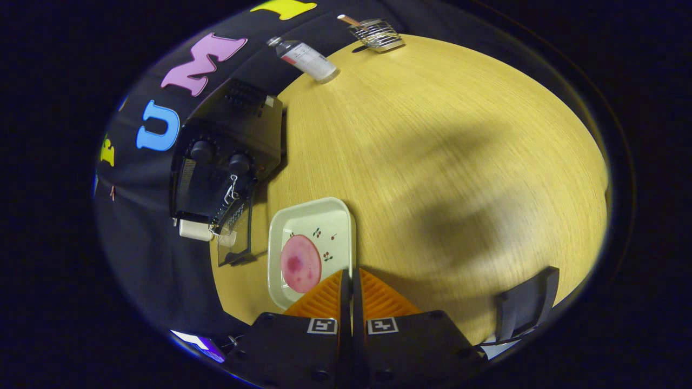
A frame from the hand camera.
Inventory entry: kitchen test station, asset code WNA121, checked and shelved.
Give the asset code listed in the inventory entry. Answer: The asset code is WNA121.
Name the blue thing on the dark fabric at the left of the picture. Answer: It is a blue letter U.
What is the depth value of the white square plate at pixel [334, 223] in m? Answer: The depth is 0.190m.
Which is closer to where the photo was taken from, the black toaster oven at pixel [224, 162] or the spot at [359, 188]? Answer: The spot at [359, 188] is the nearer one.
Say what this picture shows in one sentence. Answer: It shows a gripper over a wooden table with a pale dish holding a pink round item, a black appliance, a bottle and a metal utensil.
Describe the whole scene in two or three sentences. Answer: A wide-angle view looks down on a light wooden tabletop, with a gripper with orange pads at the bottom edge reaching toward a pale square dish that holds a round pink item. A black appliance with knobs stands on the left, and a bottle and a metal utensil lie near the top. Dark fabric with large colourful letters surrounds the table on the left.
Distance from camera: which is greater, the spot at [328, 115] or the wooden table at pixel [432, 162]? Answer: The spot at [328, 115] is farther.
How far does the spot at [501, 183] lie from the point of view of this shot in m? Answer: Roughly 0.106m.
